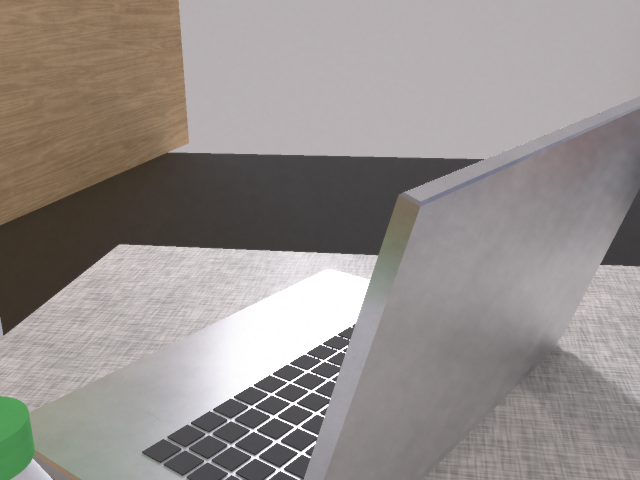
From the camera, how far is the laptop at (412, 347)?
(a) 28 centimeters
(b) 17 centimeters
a
Say the depth of the surface at (356, 332).
(a) 25 centimeters
(b) 14 centimeters
(c) 75 centimeters
(d) 43 centimeters
a
Who is nearer to the camera, the surface at (474, 426) or the surface at (292, 249)?
(a) the surface at (474, 426)
(b) the surface at (292, 249)
a
Of the surface at (613, 148) and the surface at (54, 132), which is a longer way from the camera?
(a) the surface at (613, 148)
(b) the surface at (54, 132)
b
What's the depth of the surface at (8, 406) in this frame?
(a) 15 centimeters
(b) 33 centimeters
(c) 22 centimeters
c
Give me the range from the camera to the surface at (231, 186).
(a) 253 centimeters
(b) 409 centimeters
b
Estimate the true distance between the surface at (356, 332) and the surface at (292, 249).
(a) 2752 centimeters
(b) 607 centimeters
(c) 285 centimeters
(d) 1292 centimeters
c
